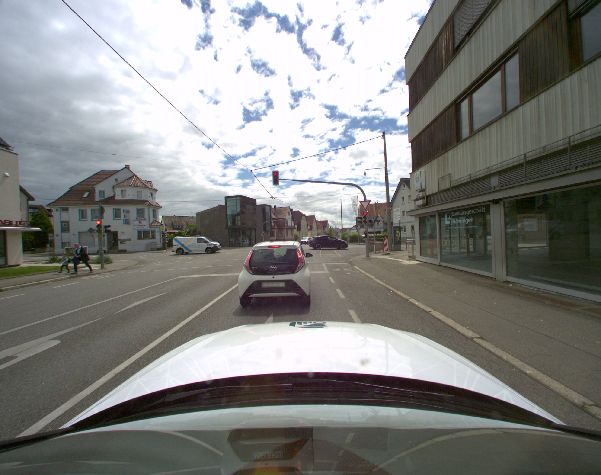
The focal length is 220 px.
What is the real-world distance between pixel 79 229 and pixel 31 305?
126ft

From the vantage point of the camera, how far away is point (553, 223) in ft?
29.7

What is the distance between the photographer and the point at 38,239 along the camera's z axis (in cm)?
3801

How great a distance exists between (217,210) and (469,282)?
4459 cm

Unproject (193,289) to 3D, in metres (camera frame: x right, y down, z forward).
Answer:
(-3.46, 1.65, 7.01)

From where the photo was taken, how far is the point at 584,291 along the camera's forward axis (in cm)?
448

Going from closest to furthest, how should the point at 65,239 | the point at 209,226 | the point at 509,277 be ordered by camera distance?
1. the point at 509,277
2. the point at 65,239
3. the point at 209,226

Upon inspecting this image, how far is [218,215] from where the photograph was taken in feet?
146

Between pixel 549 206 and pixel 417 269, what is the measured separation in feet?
19.6

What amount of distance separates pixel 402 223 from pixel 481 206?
4196 centimetres

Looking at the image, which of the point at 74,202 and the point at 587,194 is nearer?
the point at 587,194

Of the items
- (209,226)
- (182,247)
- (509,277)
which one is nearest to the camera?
(509,277)

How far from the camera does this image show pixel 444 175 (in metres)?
8.76

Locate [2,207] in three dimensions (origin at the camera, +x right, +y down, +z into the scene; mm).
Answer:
(-18753, -1794, 13960)

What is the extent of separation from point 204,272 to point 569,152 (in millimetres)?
12619

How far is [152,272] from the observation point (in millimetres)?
12602

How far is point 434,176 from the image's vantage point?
30.9 feet

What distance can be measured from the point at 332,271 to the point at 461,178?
19.5ft

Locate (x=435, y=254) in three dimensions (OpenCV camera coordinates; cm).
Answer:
(581, 81, 998)

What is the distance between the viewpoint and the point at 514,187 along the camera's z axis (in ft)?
18.2

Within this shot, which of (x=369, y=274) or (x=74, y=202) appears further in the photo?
(x=74, y=202)

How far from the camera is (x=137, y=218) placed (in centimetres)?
3534

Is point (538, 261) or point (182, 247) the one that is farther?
point (182, 247)
